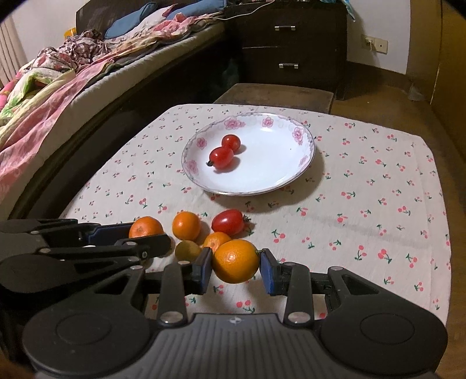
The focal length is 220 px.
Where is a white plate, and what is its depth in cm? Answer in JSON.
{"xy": [277, 149], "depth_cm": 31.9}
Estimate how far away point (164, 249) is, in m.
0.18
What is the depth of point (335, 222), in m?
0.23
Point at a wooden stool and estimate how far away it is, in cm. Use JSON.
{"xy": [243, 94], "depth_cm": 51.1}
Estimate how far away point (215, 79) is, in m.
0.85
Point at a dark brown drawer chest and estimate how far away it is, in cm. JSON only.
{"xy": [288, 42], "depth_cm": 78.0}
